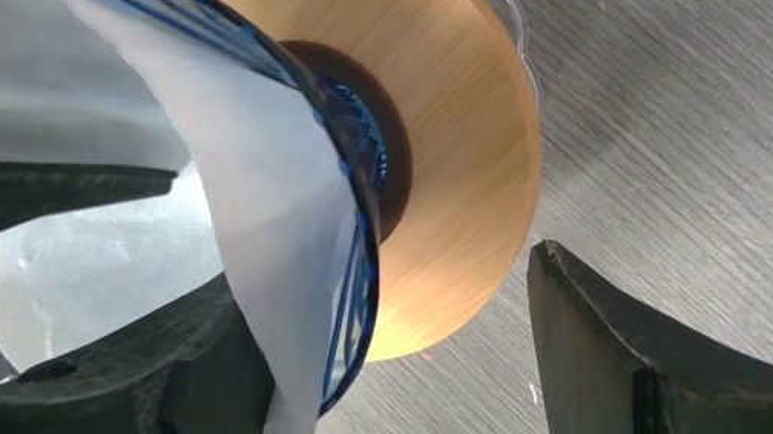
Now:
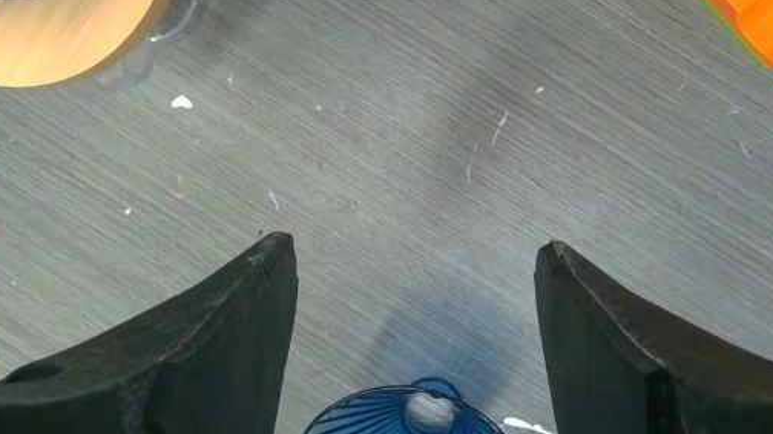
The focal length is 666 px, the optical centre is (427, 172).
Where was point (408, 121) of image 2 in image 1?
hidden
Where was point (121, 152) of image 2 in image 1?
hidden
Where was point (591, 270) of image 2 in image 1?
on the gripper
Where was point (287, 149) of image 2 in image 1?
hidden
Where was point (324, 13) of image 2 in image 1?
[643, 212]
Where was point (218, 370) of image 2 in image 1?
on the gripper
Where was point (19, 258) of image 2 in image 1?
hidden
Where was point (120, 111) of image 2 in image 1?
hidden
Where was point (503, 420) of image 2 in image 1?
out of view
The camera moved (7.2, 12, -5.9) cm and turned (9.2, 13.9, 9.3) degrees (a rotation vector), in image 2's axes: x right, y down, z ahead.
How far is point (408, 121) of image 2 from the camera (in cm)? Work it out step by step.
In image 1: hidden, so can't triangulate
Depth by eye ≈ 31.2 cm
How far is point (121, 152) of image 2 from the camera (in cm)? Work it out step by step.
In image 1: hidden, so can't triangulate
Depth by eye ≈ 32.9 cm
